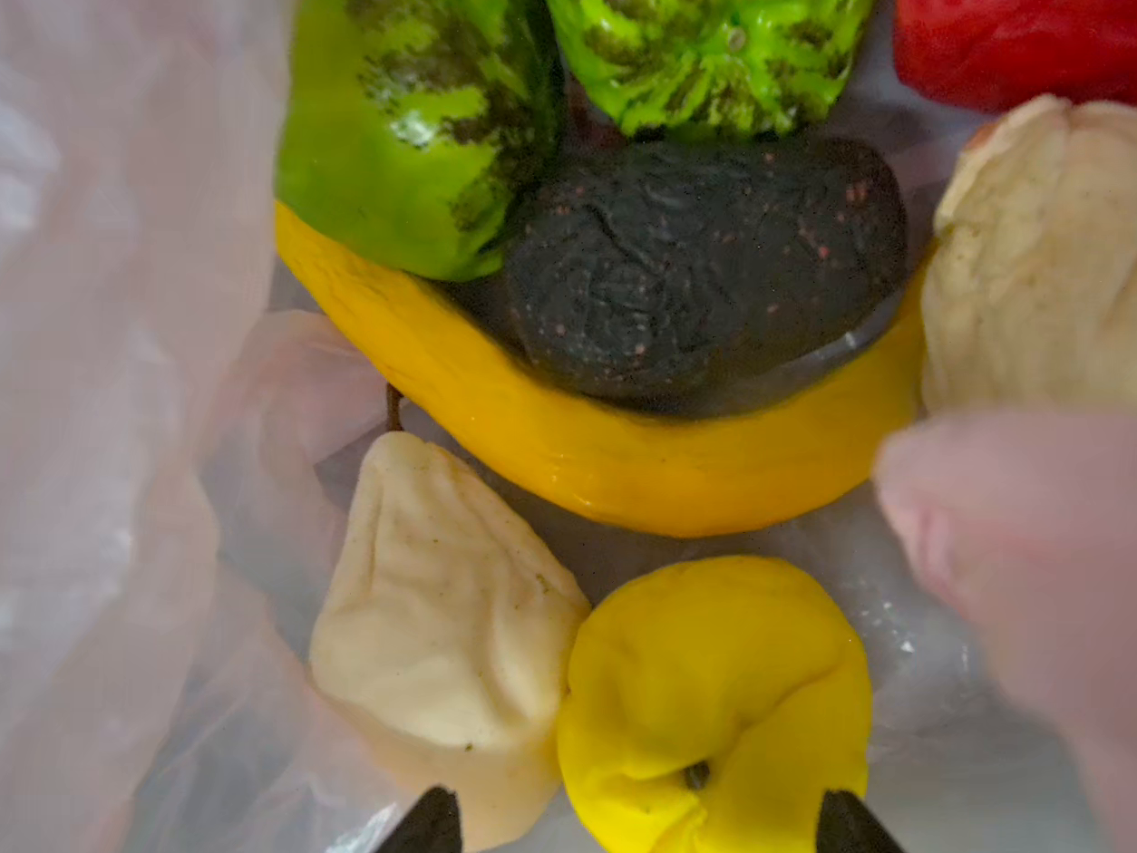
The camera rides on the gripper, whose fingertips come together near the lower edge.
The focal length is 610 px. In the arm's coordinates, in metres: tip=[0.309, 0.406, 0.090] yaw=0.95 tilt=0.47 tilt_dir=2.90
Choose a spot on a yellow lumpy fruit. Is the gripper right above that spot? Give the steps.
Yellow lumpy fruit: at (712, 726)
Going straight down, the gripper lands at: (675, 748)
Gap right in the picture ~ 0.006 m
Gap up in the picture ~ 0.003 m
Picture right, in the arm's axes = (cos(yaw), sin(yaw)) = (cos(0.95), sin(0.95)) = (0.582, 0.813)
Picture up, in the arm's axes = (-sin(yaw), cos(yaw)) = (-0.813, 0.582)
Move = gap right * picture right + gap up * picture up = 0.006 * (0.582, 0.813) + 0.003 * (-0.813, 0.582) = (0.001, 0.007) m
Goal = tip + move = (0.309, 0.406) + (0.001, 0.007) = (0.310, 0.413) m
Length of the move = sqrt(0.001**2 + 0.007**2) = 0.007 m
Lined up (within 0.02 m)? 0.007 < 0.02, so yes
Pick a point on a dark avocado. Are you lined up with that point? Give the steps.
Dark avocado: at (704, 266)
Going straight down, the gripper lands at: (675, 748)
Gap right in the picture ~ 0.004 m
Gap up in the picture ~ 0.087 m
Picture right, in the arm's axes = (cos(yaw), sin(yaw)) = (cos(0.95), sin(0.95)) = (0.582, 0.813)
Picture up, in the arm's axes = (-sin(yaw), cos(yaw)) = (-0.813, 0.582)
Move = gap right * picture right + gap up * picture up = 0.004 * (0.582, 0.813) + 0.087 * (-0.813, 0.582) = (-0.068, 0.054) m
Goal = tip + move = (0.309, 0.406) + (-0.068, 0.054) = (0.241, 0.460) m
Length of the move = sqrt((-0.068)**2 + 0.054**2) = 0.087 m
Lined up (within 0.02 m)? 0.087 >= 0.02, so no
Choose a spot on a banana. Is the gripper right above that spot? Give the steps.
Banana: at (611, 452)
Going straight down, the gripper lands at: (675, 748)
Gap right in the picture ~ -0.019 m
Gap up in the picture ~ 0.053 m
Picture right, in the arm's axes = (cos(yaw), sin(yaw)) = (cos(0.95), sin(0.95)) = (0.582, 0.813)
Picture up, in the arm's axes = (-sin(yaw), cos(yaw)) = (-0.813, 0.582)
Move = gap right * picture right + gap up * picture up = -0.019 * (0.582, 0.813) + 0.053 * (-0.813, 0.582) = (-0.054, 0.015) m
Goal = tip + move = (0.309, 0.406) + (-0.054, 0.015) = (0.255, 0.421) m
Length of the move = sqrt((-0.054)**2 + 0.015**2) = 0.056 m
Lined up (within 0.02 m)? 0.056 >= 0.02, so no
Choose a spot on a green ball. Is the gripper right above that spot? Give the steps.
Green ball: at (712, 20)
Going straight down, the gripper lands at: (675, 748)
Gap right in the picture ~ 0.006 m
Gap up in the picture ~ 0.127 m
Picture right, in the arm's axes = (cos(yaw), sin(yaw)) = (cos(0.95), sin(0.95)) = (0.582, 0.813)
Picture up, in the arm's axes = (-sin(yaw), cos(yaw)) = (-0.813, 0.582)
Move = gap right * picture right + gap up * picture up = 0.006 * (0.582, 0.813) + 0.127 * (-0.813, 0.582) = (-0.100, 0.079) m
Goal = tip + move = (0.309, 0.406) + (-0.100, 0.079) = (0.209, 0.485) m
Length of the move = sqrt((-0.100)**2 + 0.079**2) = 0.127 m
Lined up (within 0.02 m)? 0.127 >= 0.02, so no
